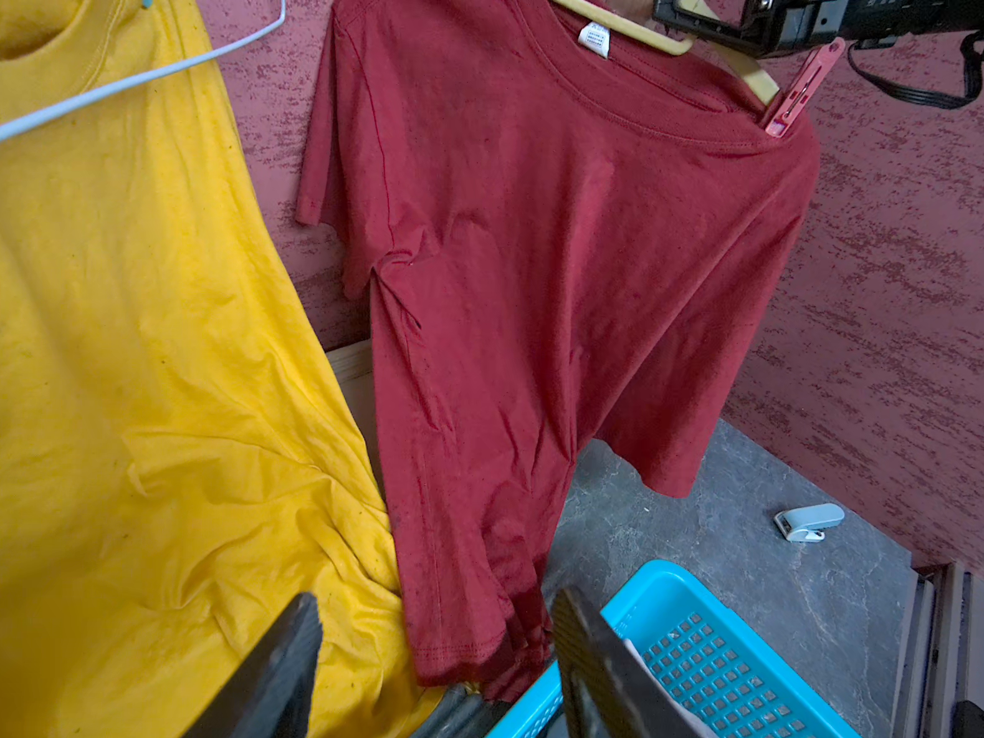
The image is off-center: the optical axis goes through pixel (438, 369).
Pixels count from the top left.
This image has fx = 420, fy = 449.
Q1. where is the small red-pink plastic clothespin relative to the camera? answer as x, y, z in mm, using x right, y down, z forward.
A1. (245, -173, 293)

